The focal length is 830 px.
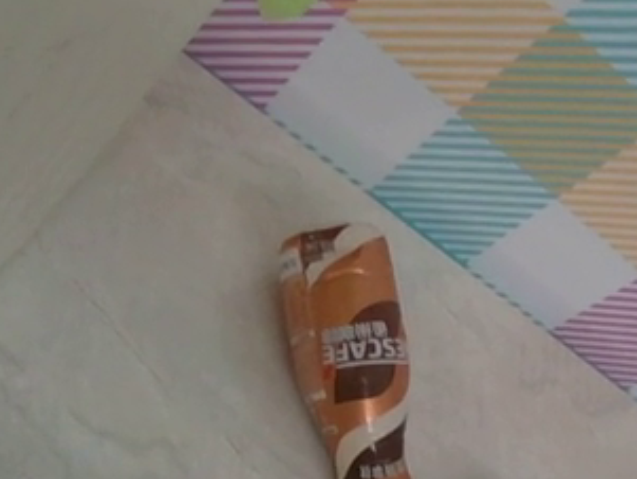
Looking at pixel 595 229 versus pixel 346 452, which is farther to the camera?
pixel 595 229

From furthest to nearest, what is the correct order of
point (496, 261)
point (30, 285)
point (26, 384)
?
point (496, 261) → point (30, 285) → point (26, 384)

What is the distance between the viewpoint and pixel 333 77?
0.521 meters

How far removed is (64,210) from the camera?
418mm

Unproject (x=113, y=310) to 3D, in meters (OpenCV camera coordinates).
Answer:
(-0.096, 0.034, 0.404)

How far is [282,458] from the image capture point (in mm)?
411

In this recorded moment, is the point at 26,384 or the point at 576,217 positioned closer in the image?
the point at 26,384

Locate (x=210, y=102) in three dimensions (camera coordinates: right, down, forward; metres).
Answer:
(-0.062, -0.079, 0.511)

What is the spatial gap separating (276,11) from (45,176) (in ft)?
0.349

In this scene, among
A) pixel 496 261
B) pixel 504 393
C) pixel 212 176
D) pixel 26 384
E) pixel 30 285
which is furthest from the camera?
pixel 496 261

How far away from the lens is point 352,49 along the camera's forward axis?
504 mm

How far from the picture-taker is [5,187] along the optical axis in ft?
0.937

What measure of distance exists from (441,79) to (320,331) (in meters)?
0.180

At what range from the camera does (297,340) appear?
424 mm

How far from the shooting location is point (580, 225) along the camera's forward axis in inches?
21.17

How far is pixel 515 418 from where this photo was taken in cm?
52.3

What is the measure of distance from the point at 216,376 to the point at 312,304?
5.9 centimetres

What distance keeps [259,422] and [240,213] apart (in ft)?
0.408

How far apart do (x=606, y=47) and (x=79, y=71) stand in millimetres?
317

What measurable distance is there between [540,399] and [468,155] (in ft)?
0.562

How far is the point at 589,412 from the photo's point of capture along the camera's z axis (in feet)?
1.869

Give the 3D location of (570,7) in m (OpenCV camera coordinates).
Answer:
(0.135, -0.124, 0.448)

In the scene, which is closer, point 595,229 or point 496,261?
point 595,229
